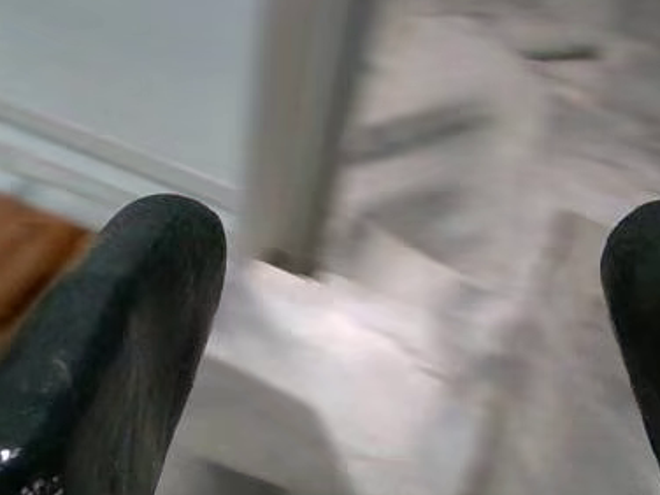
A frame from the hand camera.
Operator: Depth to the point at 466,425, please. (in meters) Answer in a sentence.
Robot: It's roughly 0.943 m from the lens.
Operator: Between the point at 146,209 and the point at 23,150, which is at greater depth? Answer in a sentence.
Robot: The point at 23,150 sits farther back.
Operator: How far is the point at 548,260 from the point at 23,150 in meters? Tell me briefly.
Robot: About 0.791 m apart.
